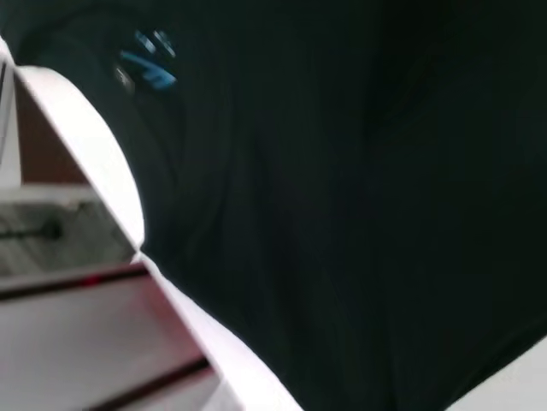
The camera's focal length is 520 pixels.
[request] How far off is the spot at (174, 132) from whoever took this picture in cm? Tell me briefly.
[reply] 28.2 cm.
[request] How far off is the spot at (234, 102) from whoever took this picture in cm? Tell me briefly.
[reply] 26.5 cm.
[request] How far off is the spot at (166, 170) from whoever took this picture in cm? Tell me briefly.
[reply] 28.4 cm.
